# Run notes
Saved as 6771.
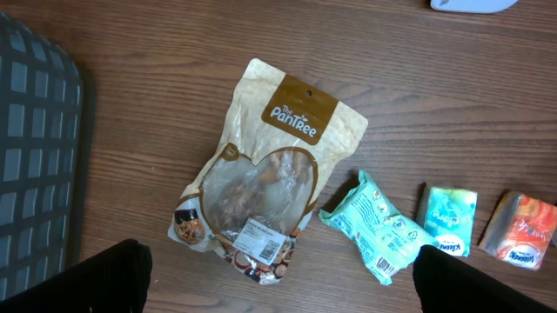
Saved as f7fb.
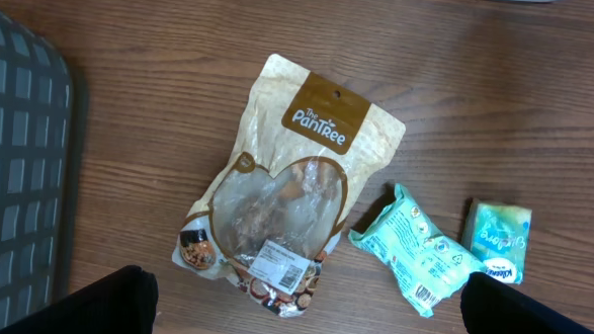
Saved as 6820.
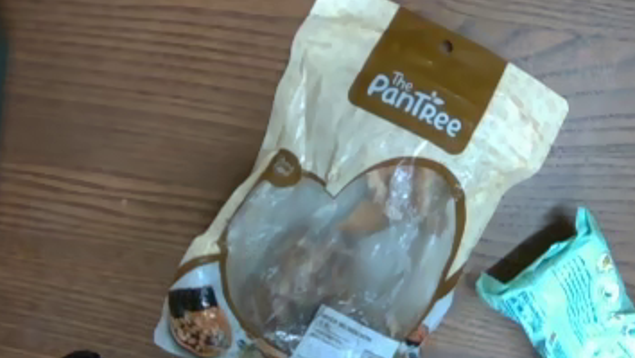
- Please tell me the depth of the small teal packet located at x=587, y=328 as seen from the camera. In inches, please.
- around 12 inches
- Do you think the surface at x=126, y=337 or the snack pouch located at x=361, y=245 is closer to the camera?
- the snack pouch located at x=361, y=245
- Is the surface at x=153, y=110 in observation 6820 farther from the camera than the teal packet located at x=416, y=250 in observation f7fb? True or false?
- true
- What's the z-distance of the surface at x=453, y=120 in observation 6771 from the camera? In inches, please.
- around 13 inches
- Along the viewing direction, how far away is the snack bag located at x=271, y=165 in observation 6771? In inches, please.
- around 12 inches
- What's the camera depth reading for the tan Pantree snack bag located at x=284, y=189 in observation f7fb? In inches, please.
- around 12 inches
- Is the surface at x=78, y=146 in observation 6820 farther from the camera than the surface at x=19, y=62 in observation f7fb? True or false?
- true
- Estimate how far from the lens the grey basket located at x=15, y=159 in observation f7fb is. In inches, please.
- around 10 inches
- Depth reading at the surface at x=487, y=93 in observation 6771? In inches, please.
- around 13 inches
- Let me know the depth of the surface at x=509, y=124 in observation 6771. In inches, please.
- around 13 inches
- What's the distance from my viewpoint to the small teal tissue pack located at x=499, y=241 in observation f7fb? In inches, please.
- around 12 inches
